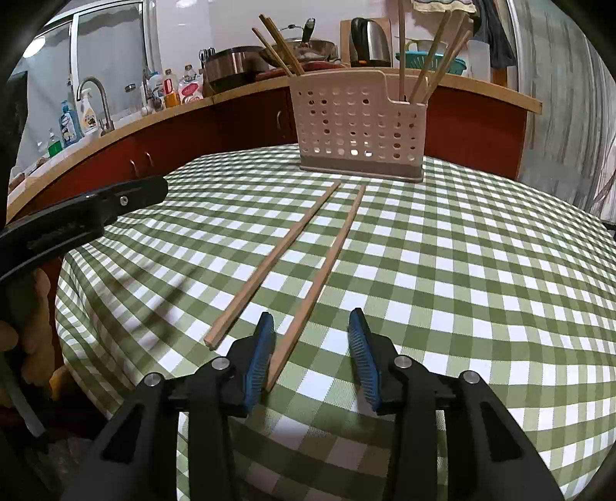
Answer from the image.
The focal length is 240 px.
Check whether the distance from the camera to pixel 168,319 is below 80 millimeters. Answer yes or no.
No

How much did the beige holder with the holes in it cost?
I can't tell its price from the photo.

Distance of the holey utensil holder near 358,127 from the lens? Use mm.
258 millimeters

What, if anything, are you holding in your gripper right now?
Nothing is being held.

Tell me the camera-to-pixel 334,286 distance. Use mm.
155 millimeters

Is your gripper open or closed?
My gripper is open, with a gap between its two fingers.

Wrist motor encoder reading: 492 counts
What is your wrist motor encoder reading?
492 counts

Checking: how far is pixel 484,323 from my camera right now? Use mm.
115 millimeters

